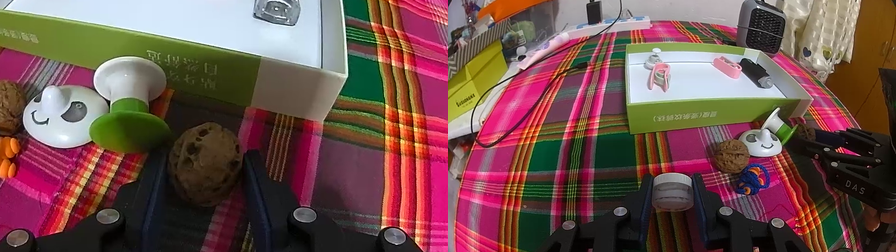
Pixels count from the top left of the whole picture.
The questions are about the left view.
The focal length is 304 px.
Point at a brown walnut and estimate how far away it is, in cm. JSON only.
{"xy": [206, 164], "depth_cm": 10.4}
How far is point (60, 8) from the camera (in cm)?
20.1
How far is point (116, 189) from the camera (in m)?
0.12
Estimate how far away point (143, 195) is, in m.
0.09
